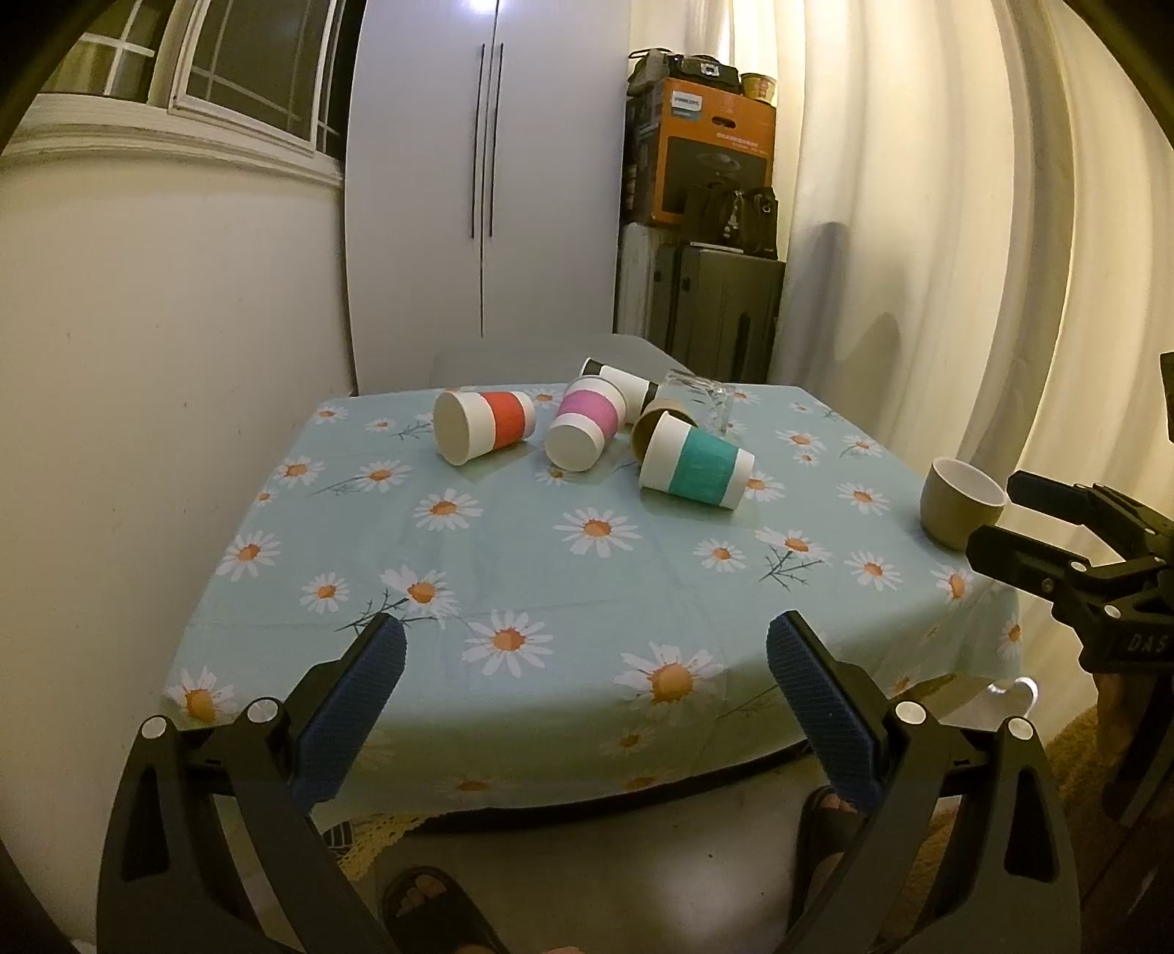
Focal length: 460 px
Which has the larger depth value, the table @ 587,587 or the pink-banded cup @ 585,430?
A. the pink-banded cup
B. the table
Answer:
A
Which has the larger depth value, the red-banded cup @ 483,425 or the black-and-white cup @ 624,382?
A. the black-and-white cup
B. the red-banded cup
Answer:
A
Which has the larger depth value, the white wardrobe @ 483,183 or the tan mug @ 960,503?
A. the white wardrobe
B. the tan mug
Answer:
A
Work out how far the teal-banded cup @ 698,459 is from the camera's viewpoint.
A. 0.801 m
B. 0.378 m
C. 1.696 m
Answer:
B
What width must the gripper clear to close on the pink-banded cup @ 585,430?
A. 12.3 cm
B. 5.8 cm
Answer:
B
